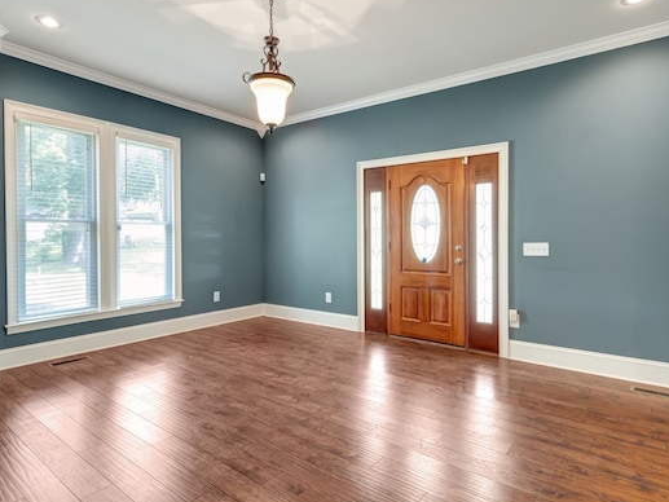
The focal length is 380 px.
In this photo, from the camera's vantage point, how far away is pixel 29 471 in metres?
1.94

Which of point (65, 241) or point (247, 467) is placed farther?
point (65, 241)

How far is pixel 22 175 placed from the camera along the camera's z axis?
361 centimetres

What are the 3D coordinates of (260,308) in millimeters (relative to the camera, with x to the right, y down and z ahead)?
(-1186, 930, 6055)

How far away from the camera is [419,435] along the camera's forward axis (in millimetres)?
2350

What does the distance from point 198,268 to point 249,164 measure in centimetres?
180

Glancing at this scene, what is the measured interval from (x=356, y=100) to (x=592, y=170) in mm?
2791

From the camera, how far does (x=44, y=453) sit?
211cm

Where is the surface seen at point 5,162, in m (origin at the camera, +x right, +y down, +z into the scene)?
(-3.03, -0.81, 3.48)

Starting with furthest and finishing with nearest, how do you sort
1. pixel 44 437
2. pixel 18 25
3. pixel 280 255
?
pixel 280 255
pixel 18 25
pixel 44 437

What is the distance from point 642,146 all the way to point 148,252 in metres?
5.21

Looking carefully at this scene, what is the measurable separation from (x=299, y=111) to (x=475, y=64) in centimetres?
245

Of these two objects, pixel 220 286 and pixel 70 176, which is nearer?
pixel 70 176

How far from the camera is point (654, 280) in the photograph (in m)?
3.27

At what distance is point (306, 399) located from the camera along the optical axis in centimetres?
290

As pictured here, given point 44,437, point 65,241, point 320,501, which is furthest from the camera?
point 65,241

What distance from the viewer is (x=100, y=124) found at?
13.6 ft

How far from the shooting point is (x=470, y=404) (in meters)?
2.81

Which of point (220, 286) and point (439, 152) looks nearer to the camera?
point (439, 152)

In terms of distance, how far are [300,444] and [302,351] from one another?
1931mm

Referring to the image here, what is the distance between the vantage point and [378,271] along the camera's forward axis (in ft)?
16.2

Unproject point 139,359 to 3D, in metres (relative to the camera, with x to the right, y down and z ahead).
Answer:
(-2.02, 1.12, 3.88)

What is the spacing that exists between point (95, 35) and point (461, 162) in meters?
3.71
